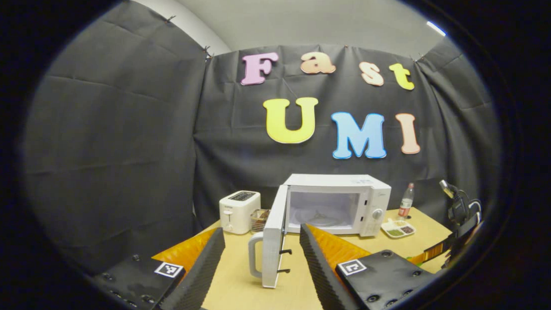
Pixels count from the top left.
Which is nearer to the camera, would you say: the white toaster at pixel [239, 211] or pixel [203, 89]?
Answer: The white toaster at pixel [239, 211]
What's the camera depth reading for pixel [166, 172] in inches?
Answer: 30.3 in
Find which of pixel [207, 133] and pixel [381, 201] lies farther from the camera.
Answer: Pixel [207, 133]
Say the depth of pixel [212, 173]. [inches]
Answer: 41.1 in
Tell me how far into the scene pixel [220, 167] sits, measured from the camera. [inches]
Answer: 41.0 in
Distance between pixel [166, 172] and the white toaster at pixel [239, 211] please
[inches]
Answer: 20.7 in
